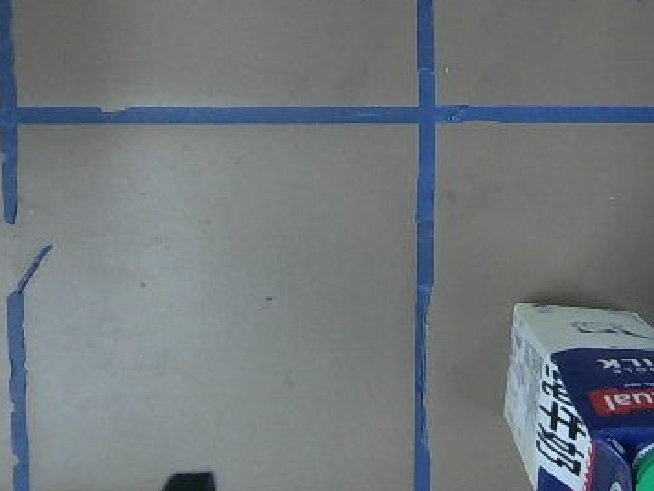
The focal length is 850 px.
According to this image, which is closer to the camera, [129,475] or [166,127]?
[166,127]

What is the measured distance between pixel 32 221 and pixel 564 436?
13.00 inches

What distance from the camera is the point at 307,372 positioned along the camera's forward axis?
1.728 feet

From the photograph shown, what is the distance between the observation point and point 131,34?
1.639 ft

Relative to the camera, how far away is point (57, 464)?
550 mm

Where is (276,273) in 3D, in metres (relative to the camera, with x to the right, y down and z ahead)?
(-0.030, 0.016, 0.518)

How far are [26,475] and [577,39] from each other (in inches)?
16.66

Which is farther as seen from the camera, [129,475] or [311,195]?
[129,475]

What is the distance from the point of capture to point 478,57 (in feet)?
1.591

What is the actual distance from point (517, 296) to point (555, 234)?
0.145 ft

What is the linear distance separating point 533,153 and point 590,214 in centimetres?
5.0

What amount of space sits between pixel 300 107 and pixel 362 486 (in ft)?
0.767

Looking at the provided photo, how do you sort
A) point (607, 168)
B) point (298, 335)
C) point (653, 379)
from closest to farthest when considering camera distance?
point (653, 379) < point (607, 168) < point (298, 335)

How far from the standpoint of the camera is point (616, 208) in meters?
0.494

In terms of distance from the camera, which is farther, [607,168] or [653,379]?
[607,168]

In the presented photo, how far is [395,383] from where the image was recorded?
1.718ft

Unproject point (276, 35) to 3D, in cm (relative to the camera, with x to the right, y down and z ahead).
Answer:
(-2.9, -12.1, 49.3)

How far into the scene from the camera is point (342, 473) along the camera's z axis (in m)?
0.536

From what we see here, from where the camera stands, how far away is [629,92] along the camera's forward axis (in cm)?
48.1

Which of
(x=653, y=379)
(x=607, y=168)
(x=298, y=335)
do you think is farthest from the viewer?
(x=298, y=335)

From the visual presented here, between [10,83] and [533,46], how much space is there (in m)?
0.305

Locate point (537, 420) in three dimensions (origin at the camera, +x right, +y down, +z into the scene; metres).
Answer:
(0.105, 0.087, 0.428)

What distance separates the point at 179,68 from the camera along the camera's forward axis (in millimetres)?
501
